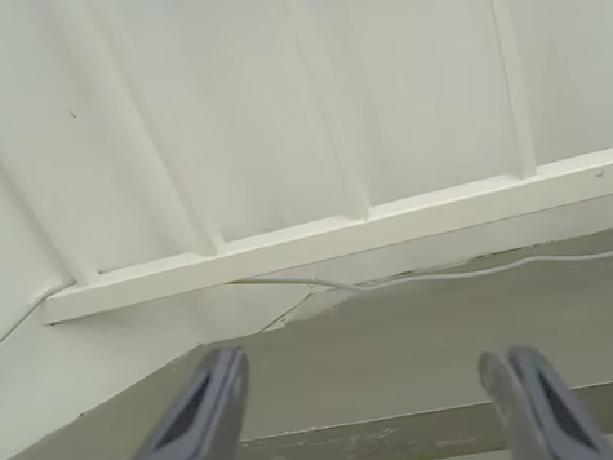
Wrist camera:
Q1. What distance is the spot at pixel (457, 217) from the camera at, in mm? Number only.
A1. 717

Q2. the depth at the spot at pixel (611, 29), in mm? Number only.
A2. 853

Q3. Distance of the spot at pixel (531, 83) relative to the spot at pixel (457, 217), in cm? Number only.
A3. 30.0

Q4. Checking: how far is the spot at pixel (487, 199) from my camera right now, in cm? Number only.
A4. 70.2

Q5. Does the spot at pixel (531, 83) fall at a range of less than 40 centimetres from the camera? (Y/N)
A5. N

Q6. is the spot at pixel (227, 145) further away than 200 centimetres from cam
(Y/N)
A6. N

